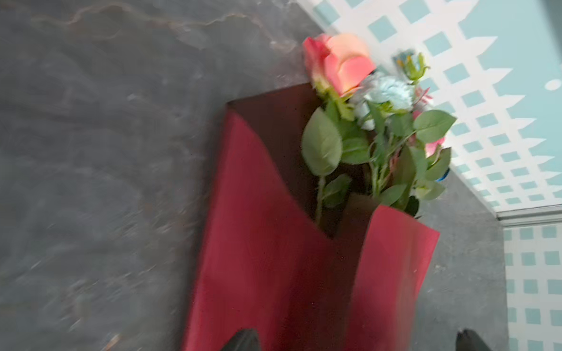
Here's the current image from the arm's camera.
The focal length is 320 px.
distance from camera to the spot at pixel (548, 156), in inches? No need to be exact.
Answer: 20in
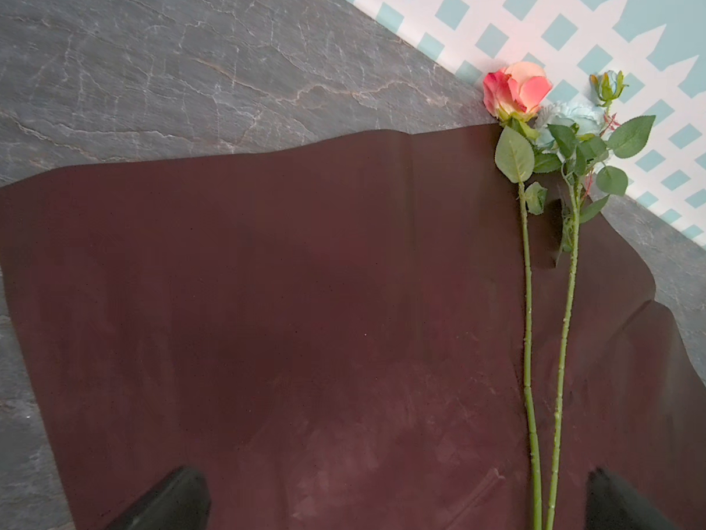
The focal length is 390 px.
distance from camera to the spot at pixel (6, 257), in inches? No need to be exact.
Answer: 8in
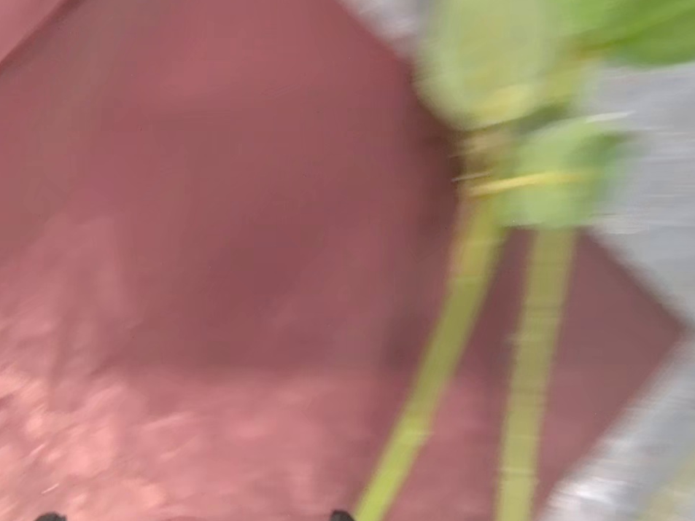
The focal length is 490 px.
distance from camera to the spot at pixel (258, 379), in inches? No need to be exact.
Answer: 7in
